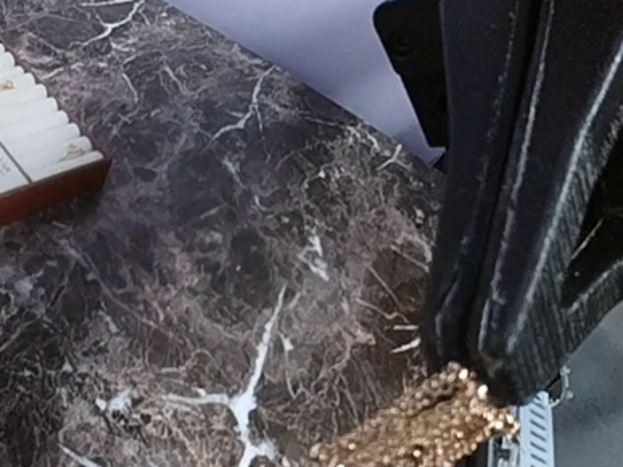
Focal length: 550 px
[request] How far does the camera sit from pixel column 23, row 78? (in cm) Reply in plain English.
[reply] Pixel column 23, row 78 sits about 34.0 cm away.
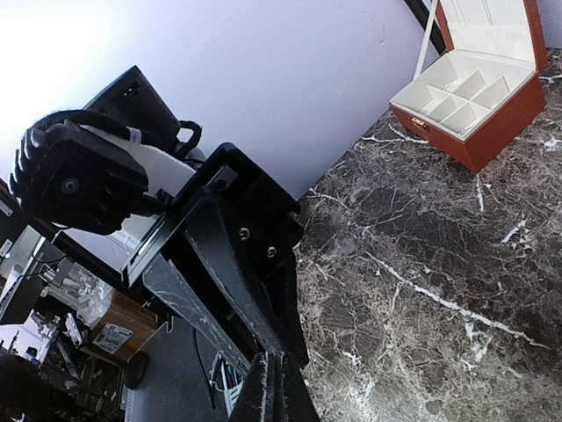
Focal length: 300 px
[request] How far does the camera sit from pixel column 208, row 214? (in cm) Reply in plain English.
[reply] Pixel column 208, row 214 sits about 13.2 cm away.
